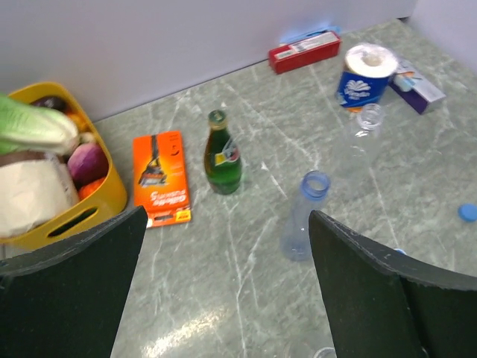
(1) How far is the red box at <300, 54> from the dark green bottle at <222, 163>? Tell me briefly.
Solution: Approximately 0.412 m.
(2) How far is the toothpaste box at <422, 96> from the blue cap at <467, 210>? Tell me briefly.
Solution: Approximately 0.263 m.
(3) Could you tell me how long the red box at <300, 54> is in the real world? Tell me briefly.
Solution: Approximately 0.193 m.
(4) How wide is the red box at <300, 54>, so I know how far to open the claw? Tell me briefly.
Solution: Probably around 0.060 m.
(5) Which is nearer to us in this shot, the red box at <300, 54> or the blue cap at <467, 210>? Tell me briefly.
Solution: the blue cap
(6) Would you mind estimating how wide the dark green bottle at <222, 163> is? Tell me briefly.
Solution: 0.055 m or so.
